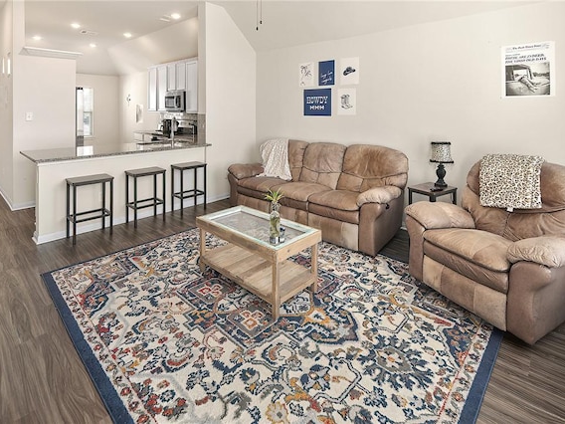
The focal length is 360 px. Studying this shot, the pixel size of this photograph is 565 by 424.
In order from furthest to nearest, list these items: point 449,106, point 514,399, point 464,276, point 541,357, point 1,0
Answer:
point 1,0 > point 449,106 > point 464,276 > point 541,357 > point 514,399

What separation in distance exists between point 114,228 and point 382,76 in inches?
151

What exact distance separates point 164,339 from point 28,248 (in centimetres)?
247

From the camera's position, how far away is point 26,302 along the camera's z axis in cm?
277

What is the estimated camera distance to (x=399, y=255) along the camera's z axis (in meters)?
3.78

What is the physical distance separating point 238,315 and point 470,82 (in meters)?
3.35

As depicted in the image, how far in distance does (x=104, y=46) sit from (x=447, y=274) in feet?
28.8

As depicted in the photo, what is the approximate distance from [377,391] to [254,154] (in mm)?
4904

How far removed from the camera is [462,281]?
257 centimetres

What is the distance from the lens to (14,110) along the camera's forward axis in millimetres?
5174

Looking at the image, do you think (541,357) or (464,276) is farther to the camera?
(464,276)

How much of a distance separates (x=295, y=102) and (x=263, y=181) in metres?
1.47

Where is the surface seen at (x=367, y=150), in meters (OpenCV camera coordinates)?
(1.06, -0.76, 4.52)

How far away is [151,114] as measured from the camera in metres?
9.18

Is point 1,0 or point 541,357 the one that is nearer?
point 541,357

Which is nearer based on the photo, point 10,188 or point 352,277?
point 352,277

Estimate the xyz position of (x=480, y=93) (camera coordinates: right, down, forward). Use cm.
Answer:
(207, -124, 375)

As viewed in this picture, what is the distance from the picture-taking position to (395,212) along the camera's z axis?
4.09 meters

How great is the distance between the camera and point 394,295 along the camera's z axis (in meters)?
2.94

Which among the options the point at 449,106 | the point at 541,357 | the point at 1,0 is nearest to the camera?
the point at 541,357

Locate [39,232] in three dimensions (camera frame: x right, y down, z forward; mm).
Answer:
(-2640, 221, 4018)

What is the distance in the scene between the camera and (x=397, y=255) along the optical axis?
3.78 meters

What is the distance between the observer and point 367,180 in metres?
4.41
